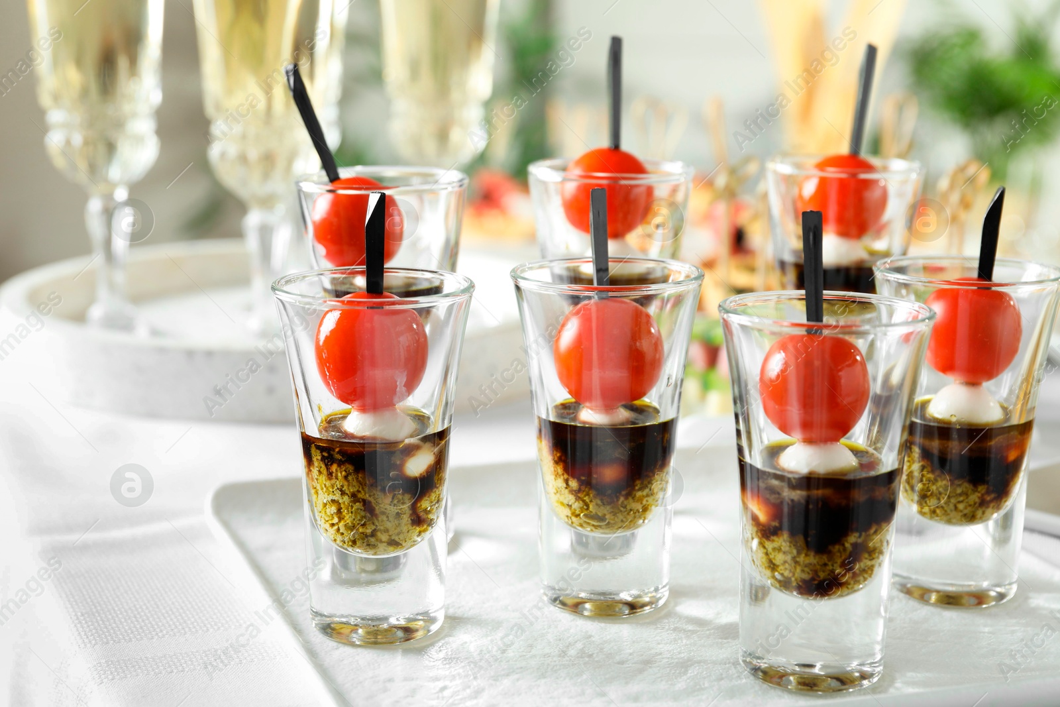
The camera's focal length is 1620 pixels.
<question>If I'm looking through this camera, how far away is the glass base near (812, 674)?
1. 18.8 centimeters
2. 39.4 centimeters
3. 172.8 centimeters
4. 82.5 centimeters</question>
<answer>2</answer>
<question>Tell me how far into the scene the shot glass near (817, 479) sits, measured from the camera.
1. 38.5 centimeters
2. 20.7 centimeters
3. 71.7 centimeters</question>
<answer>1</answer>
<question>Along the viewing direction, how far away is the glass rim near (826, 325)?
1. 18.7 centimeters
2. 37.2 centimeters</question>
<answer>2</answer>
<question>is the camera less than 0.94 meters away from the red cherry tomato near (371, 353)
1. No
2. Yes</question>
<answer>2</answer>
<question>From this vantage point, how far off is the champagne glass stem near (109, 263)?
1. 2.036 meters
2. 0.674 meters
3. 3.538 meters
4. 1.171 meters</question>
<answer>2</answer>
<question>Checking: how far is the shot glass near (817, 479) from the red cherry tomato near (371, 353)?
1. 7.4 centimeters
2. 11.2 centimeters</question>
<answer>2</answer>
